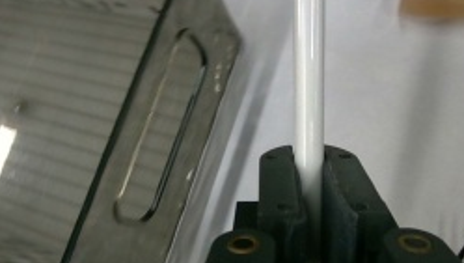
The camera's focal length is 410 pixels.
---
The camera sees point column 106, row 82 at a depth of 254 mm.
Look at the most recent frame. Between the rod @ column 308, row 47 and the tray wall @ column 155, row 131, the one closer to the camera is the rod.
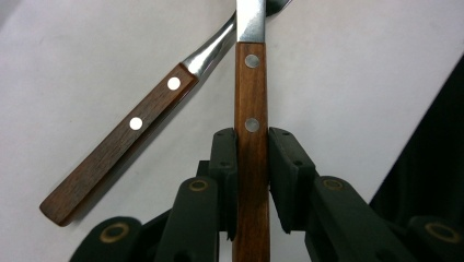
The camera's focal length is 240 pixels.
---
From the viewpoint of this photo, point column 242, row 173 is 88 mm away.
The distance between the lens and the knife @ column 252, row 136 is 89 mm.
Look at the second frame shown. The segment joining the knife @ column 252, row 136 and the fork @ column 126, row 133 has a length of 65 mm.
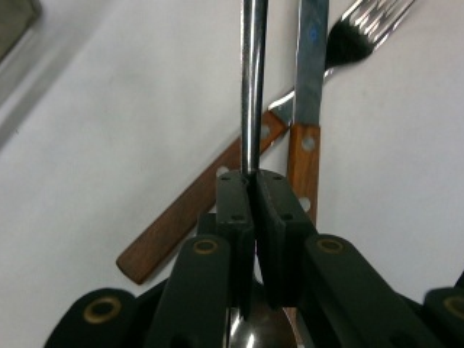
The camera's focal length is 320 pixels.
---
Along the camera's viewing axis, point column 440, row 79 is 164 mm out.
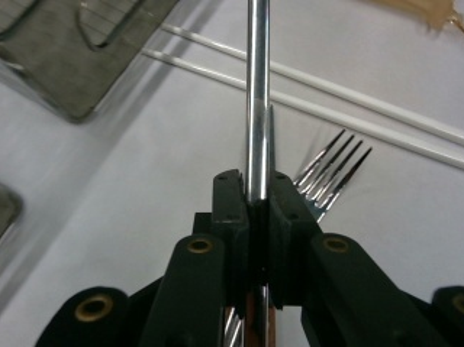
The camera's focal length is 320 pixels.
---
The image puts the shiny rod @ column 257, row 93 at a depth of 96 mm.
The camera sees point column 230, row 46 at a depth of 202 mm.
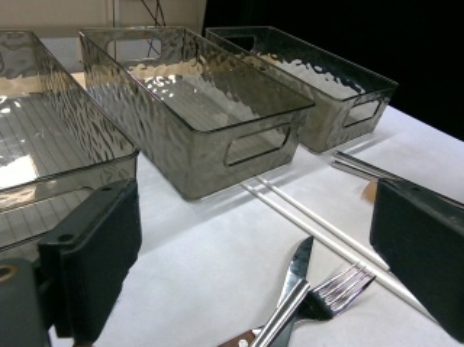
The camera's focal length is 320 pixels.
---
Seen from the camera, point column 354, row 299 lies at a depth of 239 mm.
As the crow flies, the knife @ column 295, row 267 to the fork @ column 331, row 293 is 33 mm.
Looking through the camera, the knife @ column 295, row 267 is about 245 mm away.
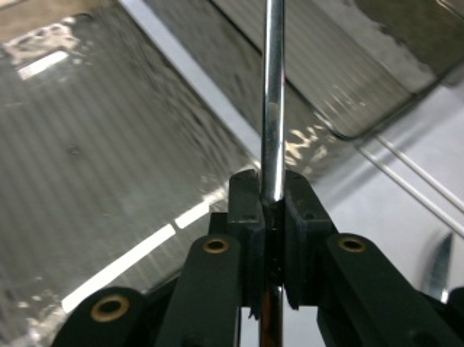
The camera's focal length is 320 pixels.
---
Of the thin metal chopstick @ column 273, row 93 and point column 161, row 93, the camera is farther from point column 161, row 93.
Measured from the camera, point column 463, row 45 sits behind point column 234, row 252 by 161 mm.
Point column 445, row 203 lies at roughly 248 mm from the camera.
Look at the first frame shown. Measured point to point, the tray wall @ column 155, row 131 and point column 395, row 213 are 114 mm apart.
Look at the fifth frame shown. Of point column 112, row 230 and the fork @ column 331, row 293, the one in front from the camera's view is point column 112, row 230.
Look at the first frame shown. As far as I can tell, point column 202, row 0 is 182 mm from the camera.
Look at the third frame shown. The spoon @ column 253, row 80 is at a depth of 85 mm.
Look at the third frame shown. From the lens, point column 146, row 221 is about 146 mm away.
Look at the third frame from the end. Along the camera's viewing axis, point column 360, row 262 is 66 mm out.
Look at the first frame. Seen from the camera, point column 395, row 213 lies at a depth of 180 mm.
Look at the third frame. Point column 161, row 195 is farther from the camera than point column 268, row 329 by 66 mm.
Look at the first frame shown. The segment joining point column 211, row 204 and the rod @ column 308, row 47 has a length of 144 mm.
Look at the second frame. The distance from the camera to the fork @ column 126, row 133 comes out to 116 mm.
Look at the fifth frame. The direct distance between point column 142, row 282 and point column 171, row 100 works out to 281 mm.
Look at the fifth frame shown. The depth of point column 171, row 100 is 436 mm.
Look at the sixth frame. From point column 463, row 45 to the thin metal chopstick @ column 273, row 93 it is 222 mm.
